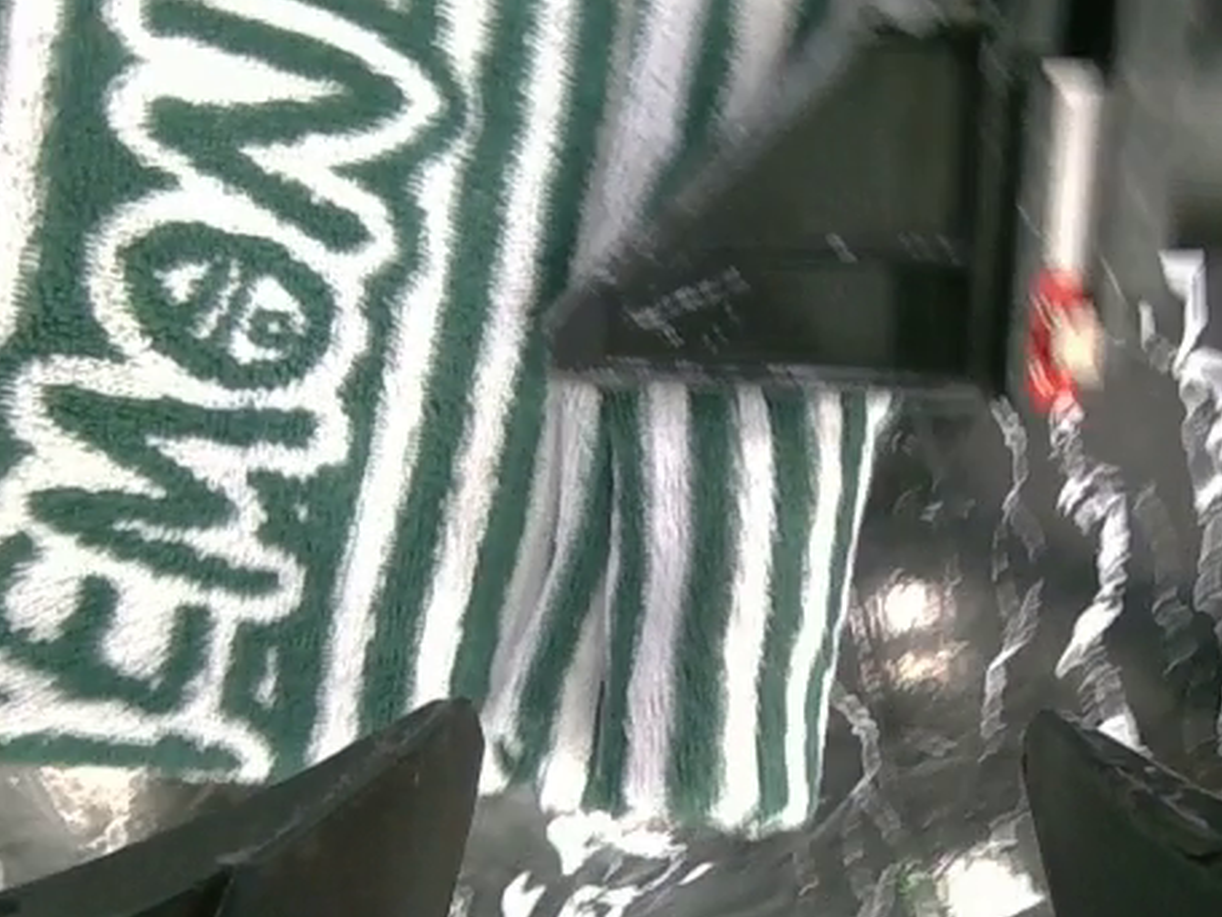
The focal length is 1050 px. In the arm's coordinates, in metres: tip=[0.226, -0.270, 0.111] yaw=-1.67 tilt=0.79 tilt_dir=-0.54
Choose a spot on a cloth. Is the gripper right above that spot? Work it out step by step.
Cloth: at (258, 489)
Spot straight below the gripper: (620, 644)
Offset right in the picture ≈ -0.065 m
Offset up in the picture ≈ 0.033 m
Picture right, in the arm's axes = (cos(yaw), sin(yaw)) = (cos(-1.67), sin(-1.67)) = (-0.099, -0.995)
Picture up, in the arm's axes = (-sin(yaw), cos(yaw)) = (0.995, -0.099)
Move = offset right × picture right + offset up × picture up = -0.065 × (-0.099, -0.995) + 0.033 × (0.995, -0.099) = (0.039, 0.061) m
Goal = tip + move = (0.226, -0.270) + (0.039, 0.061) = (0.265, -0.209) m
Distance to move = √(0.039² + 0.061²) = 0.072 m
Lined up (within 0.02 m)? 0.072 ≥ 0.02, so no
